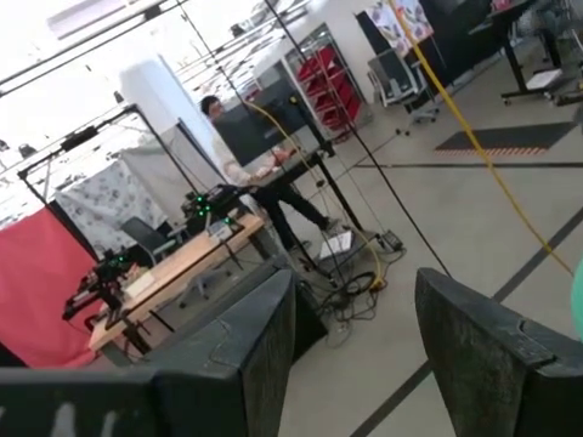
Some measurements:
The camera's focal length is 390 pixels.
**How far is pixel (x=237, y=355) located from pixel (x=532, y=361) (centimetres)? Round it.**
around 5 centimetres

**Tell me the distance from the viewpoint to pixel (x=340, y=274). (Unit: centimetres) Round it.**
around 297 centimetres

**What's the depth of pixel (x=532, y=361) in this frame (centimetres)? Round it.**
around 6 centimetres

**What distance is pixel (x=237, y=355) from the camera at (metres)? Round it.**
around 0.06 metres

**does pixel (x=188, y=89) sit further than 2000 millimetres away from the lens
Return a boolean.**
true

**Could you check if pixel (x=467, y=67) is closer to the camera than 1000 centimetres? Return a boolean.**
true

